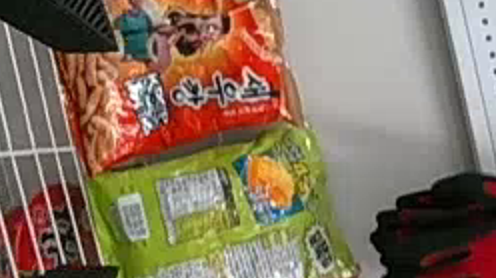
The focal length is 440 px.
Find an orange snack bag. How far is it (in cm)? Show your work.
Location: (195, 83)
Edges: (67, 92), (282, 37)
Span in the image = √((282 - 67)² + (92 - 37)²) = 222 px
Actual span ≈ 19.7 cm
Depth = focal length · actual span / span in the image = 440 · 19.7 / 222 = 39.0 cm
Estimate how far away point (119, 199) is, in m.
0.376
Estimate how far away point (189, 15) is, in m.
0.392
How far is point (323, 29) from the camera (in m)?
0.447
